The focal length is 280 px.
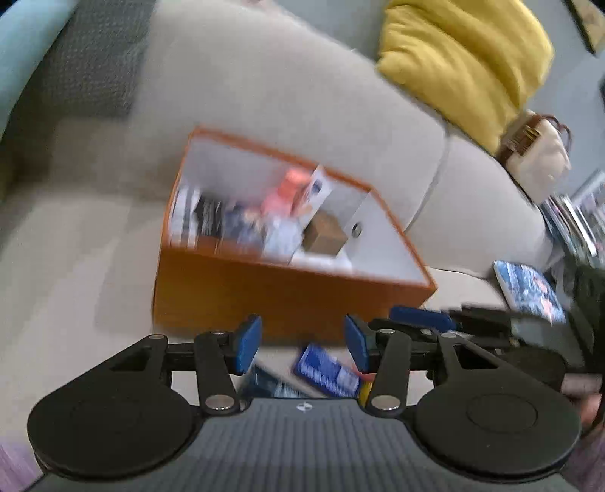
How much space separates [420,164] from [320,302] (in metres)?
0.332

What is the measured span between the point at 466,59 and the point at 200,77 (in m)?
0.438

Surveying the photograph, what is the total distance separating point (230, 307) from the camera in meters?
0.237

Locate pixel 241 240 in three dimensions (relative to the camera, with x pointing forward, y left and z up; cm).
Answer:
(33.1, 7.6, 1.4)

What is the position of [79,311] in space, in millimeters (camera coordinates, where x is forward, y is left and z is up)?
(204, 221, -58)

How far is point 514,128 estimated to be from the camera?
0.548 m

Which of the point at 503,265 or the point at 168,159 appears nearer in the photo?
the point at 168,159

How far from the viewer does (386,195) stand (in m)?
0.452

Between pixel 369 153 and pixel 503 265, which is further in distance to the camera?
pixel 503 265

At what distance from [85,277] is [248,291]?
18.1 centimetres

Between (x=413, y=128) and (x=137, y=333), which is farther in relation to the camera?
(x=413, y=128)

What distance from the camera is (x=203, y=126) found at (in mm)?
307

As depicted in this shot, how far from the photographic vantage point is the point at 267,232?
0.342 metres

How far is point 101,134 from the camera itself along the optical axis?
266mm

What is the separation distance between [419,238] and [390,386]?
1.727ft

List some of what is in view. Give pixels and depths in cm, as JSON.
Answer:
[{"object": "blue printed box", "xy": [529, 291], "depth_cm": 59.1}, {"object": "cream handbag", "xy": [537, 159], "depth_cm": 53.3}, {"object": "orange box", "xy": [287, 299], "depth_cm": 24.5}, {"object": "yellow cushion", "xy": [465, 57], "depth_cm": 34.7}, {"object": "blue packet", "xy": [325, 373], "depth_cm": 28.1}]

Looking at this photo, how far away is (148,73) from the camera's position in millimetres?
247

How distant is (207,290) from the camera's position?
0.215 m
